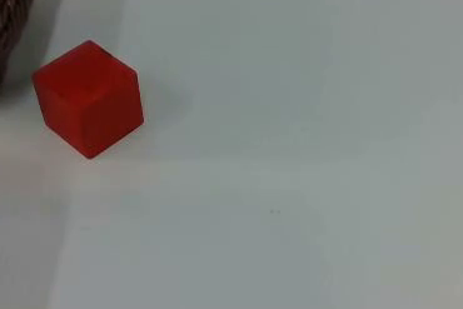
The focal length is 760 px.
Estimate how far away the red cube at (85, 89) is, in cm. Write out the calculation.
Physical size ≈ 6.6 cm
Edge pixels: (62, 56), (119, 139)
Size in the image = √((119 − 62)² + (139 − 56)²) = 101 px
Depth = focal length × physical size / size in the image = 760 × 6.6 / 101 = 49.7 cm
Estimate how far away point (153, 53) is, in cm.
58.8
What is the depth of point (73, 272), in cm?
45.8
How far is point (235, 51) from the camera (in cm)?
58.9
